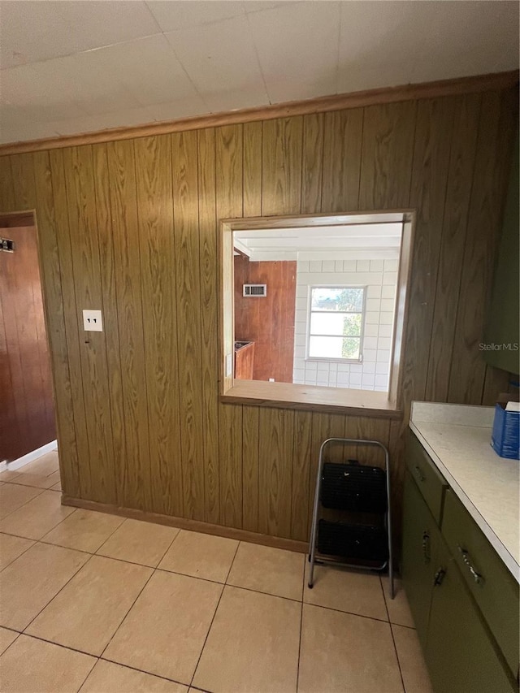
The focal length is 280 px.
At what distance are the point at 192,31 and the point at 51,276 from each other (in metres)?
1.56

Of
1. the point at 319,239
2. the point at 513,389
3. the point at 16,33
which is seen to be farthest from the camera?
the point at 319,239

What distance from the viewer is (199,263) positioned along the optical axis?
5.23ft

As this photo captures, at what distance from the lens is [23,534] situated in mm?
1785

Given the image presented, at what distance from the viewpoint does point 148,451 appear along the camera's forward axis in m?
1.86

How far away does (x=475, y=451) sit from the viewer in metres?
1.12

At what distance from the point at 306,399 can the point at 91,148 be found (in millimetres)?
1950

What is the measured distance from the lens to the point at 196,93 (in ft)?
4.32

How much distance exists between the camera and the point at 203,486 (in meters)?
1.79

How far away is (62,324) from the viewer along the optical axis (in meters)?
1.89

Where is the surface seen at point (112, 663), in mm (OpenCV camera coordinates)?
(-593, 1275, 1128)

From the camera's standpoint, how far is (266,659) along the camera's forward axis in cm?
115

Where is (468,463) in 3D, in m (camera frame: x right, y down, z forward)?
(0.77, 0.43, 1.03)

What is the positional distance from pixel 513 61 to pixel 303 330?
378cm

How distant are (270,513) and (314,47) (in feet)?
7.36

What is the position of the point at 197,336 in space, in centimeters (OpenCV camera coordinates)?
(-37, -6, 166)

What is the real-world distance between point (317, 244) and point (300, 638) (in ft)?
13.8

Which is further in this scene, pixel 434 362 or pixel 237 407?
pixel 237 407

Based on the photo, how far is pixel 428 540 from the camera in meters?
1.09

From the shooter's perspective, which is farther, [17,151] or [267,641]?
[17,151]

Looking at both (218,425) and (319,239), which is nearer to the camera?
(218,425)

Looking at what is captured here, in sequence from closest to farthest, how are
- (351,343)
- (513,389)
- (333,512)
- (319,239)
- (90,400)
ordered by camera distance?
1. (513,389)
2. (333,512)
3. (90,400)
4. (319,239)
5. (351,343)

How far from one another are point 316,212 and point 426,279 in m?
0.63
